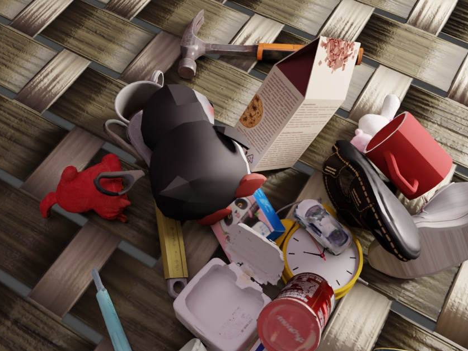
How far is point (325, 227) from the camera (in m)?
0.67
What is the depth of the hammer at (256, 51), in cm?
89.8
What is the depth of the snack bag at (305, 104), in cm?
72.3
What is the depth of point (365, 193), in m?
0.65
